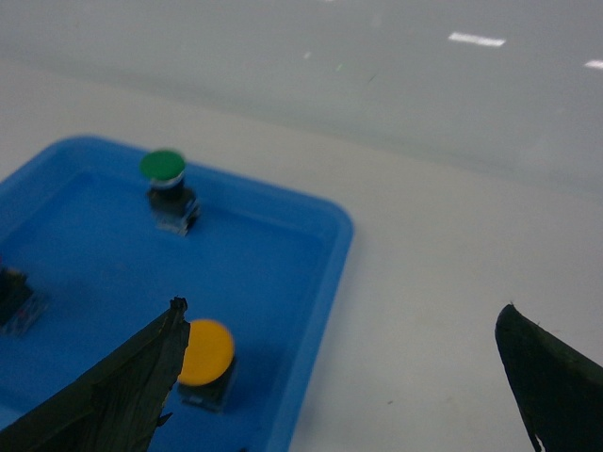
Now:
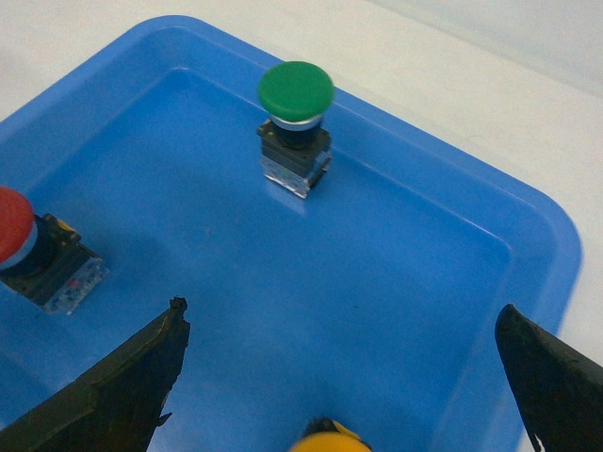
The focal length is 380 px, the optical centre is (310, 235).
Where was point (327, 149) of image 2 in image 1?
[194, 199]
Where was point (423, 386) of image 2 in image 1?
[278, 328]
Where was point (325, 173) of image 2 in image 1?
[198, 217]
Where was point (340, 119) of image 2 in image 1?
[203, 182]
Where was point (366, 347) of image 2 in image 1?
[239, 314]
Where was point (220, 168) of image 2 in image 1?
[124, 227]
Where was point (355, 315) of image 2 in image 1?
[229, 297]
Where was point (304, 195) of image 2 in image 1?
[185, 232]
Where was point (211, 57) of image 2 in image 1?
[109, 158]
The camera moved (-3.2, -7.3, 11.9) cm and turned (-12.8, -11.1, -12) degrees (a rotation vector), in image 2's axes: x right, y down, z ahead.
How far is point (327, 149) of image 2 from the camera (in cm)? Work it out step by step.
Same point in image 1: (194, 199)
Lens distortion: small
With the camera's turn undone = (194, 199) rotated by (12.8, 11.1, 12) degrees = (286, 97)
Disparity in y = 97 − 149 = -52 px
Pixels from centre = 97 − 235 = -138 px
Depth = (focal length × move down − pixels from centre × move ahead) ÷ disparity = (380 × (-7.3) − (-138) × 11.9) ÷ (-52) = (-2774 − (-1642.2)) ÷ (-52) = -1131.8 ÷ (-52) = 21.8 cm
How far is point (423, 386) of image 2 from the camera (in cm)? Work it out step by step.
Same point in image 1: (278, 328)
Lens distortion: small
With the camera's turn undone = (278, 328) rotated by (12.8, 11.1, 12) degrees = (342, 241)
Disparity in y = 241 − 386 = -145 px
Pixels from centre = 241 − 235 = 6 px
Depth = (focal length × move down − pixels from centre × move ahead) ÷ disparity = (380 × (-7.3) − 6 × 11.9) ÷ (-145) = (-2774 − 71.4) ÷ (-145) = -2845.4 ÷ (-145) = 19.6 cm
